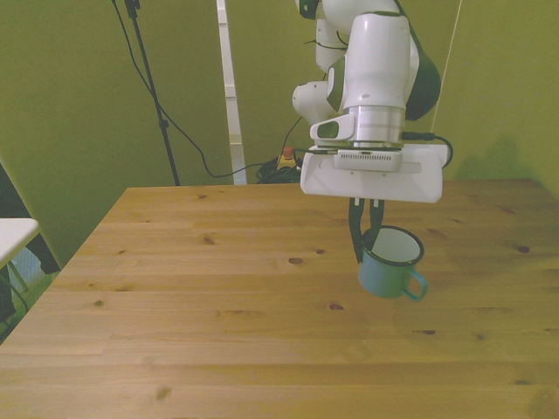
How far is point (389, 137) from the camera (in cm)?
45.8
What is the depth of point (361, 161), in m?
0.492
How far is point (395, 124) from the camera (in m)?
0.458
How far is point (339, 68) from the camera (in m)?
0.511
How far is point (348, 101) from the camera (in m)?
0.476
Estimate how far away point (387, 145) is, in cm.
47.5
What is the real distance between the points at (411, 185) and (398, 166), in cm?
3.2
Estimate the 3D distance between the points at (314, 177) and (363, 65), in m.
0.166
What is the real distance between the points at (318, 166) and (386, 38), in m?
0.187
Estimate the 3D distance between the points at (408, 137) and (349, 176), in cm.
9.5
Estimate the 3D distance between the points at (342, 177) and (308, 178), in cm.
5.1
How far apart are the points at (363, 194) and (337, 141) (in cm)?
8.4
